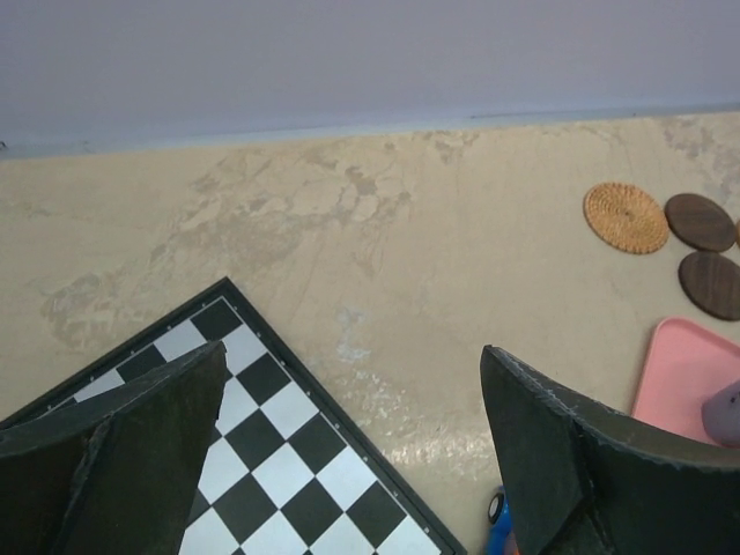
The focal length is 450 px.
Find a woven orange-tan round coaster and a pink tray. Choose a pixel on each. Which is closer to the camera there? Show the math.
Woven orange-tan round coaster: pixel (626, 216), depth ≈ 55.5 cm
Pink tray: pixel (692, 363), depth ≈ 46.7 cm
Compare the depths: 46.7 < 55.5
Answer: pink tray
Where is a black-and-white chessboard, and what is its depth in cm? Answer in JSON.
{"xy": [296, 482], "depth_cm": 35.2}
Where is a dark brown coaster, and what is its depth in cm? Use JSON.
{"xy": [708, 274], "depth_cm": 52.3}
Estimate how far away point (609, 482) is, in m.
0.068
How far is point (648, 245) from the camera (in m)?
0.537
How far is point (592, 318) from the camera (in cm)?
48.2
